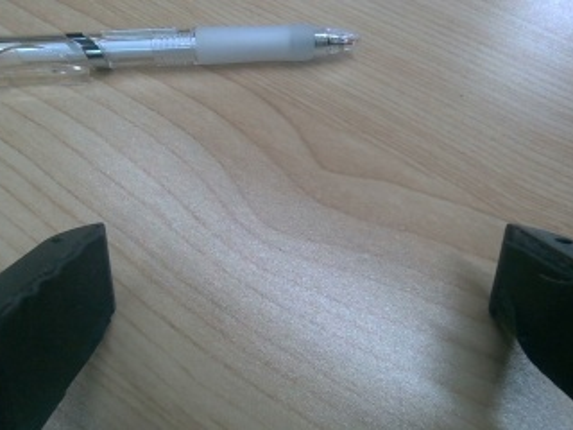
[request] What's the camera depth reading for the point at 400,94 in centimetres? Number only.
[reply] 12.9
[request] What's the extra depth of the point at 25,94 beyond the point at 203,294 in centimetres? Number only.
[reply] 2.7
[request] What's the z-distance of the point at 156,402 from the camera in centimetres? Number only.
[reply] 8.5
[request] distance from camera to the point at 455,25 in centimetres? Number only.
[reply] 14.5
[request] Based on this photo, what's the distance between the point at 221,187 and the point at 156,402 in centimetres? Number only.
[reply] 5.7
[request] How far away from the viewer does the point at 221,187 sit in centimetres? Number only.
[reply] 11.0
